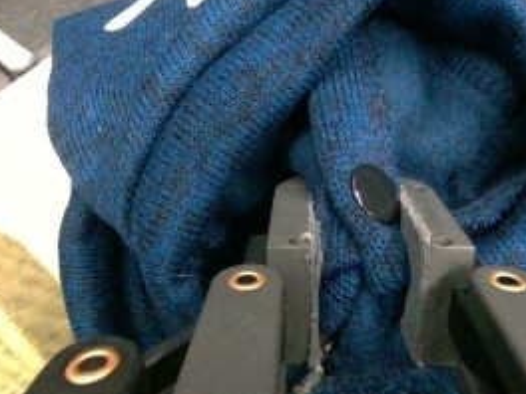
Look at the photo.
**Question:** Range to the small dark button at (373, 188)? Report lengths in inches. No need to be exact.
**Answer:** 4 in

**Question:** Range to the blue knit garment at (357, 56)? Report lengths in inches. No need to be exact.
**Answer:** 4 in

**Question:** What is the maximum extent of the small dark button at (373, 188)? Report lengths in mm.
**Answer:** 13 mm

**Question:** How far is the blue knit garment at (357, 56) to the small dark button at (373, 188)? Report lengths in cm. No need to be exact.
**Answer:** 3 cm

